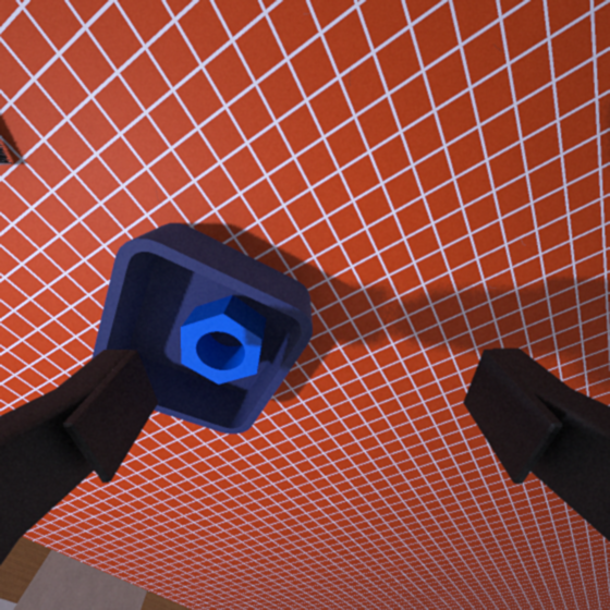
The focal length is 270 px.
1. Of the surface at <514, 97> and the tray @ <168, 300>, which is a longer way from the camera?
the tray @ <168, 300>
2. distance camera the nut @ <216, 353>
~14.9 cm
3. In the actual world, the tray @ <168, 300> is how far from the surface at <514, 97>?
~17.9 cm
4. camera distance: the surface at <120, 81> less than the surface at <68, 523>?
yes
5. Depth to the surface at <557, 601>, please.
~37.6 cm
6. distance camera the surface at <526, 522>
~26.8 cm
